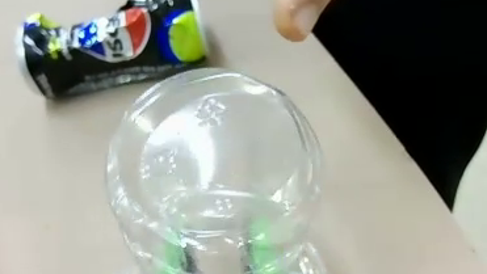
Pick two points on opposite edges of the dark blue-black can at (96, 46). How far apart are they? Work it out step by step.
True size ≈ 10.7 cm
Edge pixels: (22, 65), (202, 20)
Size in the image = √((202 - 22)² + (65 - 20)²) = 186 px
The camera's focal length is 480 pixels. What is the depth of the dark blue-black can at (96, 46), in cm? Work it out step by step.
Distance from the camera = focal length × true size / size in the image = 480 × 10.7 / 186 = 27.6 cm
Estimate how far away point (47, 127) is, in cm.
28.4
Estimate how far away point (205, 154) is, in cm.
11.4
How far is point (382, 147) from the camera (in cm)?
22.7
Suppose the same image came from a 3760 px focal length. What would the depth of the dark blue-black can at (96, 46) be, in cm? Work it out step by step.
Distance from the camera = focal length × true size / size in the image = 3760 × 10.7 / 186 = 216.3 cm
